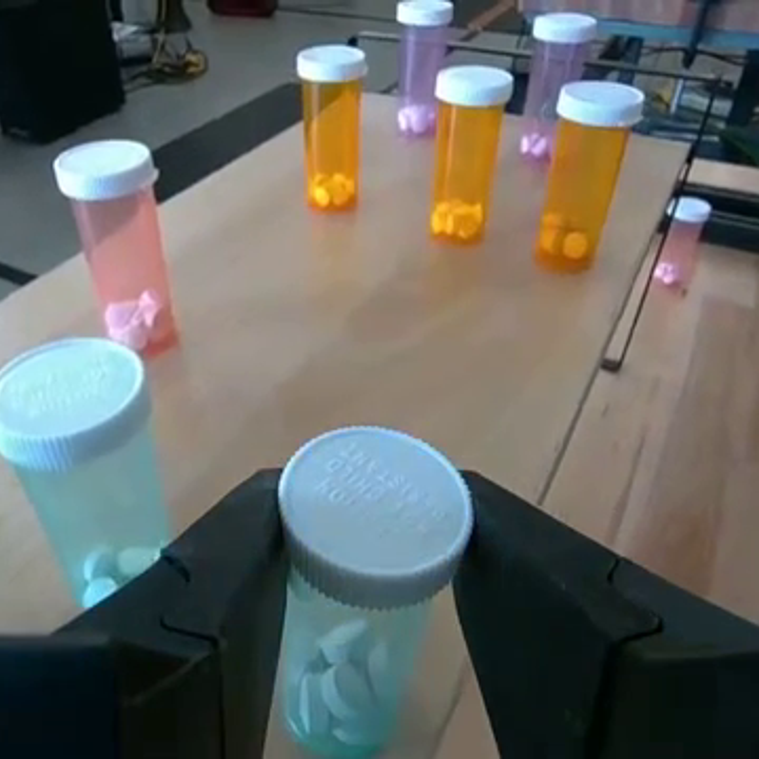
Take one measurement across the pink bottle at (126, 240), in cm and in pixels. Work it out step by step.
Real size ≈ 6.5 cm
Endpoints: (95, 142), (162, 349)
Size in the image = √((162 - 95)² + (349 - 142)²) = 218 px
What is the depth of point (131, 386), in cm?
11.2
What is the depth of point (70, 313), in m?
0.240
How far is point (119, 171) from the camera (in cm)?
18.4
